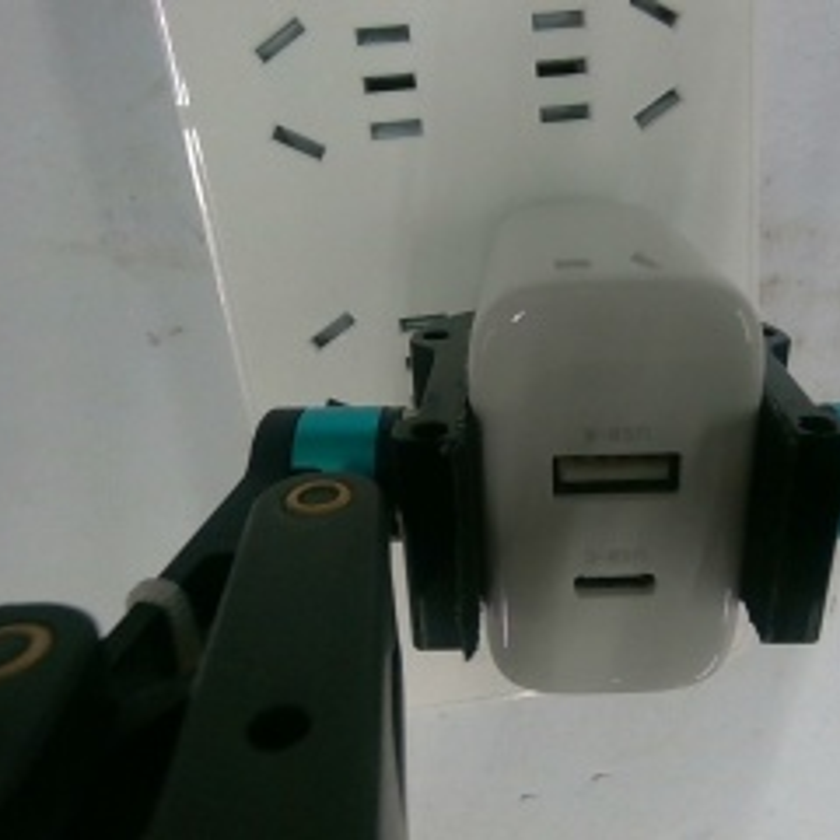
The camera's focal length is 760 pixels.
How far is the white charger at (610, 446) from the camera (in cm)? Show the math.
Actual size ≈ 2.6 cm
Edges: (484, 446), (750, 446)
Size in pixels = 750 − 484 = 266 px
Depth = focal length × actual size / size in pixels = 760 × 2.6 / 266 = 7.4 cm
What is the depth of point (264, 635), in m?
0.05
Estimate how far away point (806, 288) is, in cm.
15.9
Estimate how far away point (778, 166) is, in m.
0.15
